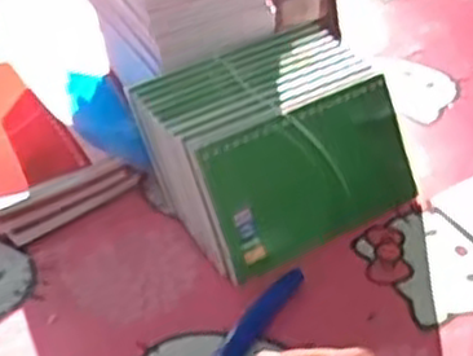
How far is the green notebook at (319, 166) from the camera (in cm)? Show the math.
Edges: (216, 217), (402, 142)
Physical size ≈ 11.5 cm
Size in pixels = √((402 − 216)² + (217 − 142)²) = 201 px
Focal length ≈ 900 px
Depth = focal length × physical size / size in pixels = 900 × 11.5 / 201 = 51.5 cm
